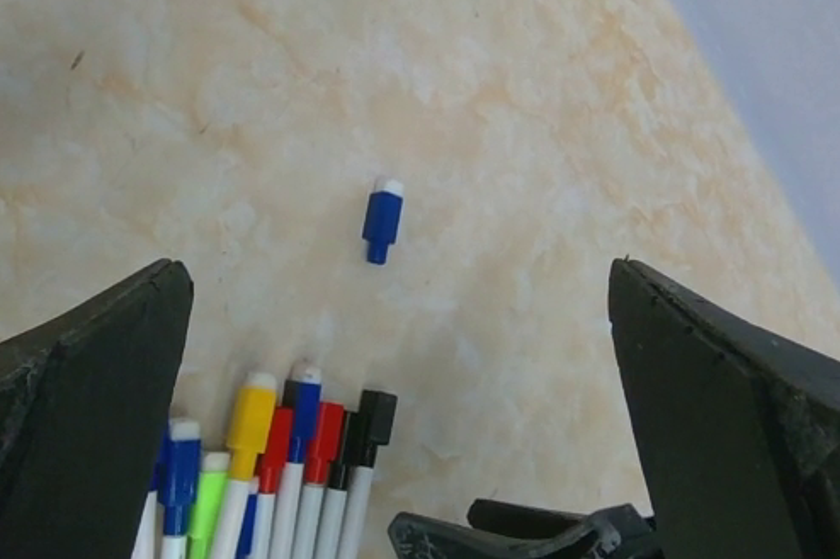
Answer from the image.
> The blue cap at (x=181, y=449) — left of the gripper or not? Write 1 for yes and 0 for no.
1
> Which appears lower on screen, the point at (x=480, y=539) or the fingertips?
the point at (x=480, y=539)
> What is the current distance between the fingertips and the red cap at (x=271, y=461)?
7.1 in
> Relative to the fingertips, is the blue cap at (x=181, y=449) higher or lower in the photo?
lower
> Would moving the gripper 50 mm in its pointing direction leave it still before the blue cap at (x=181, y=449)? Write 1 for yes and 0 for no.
0
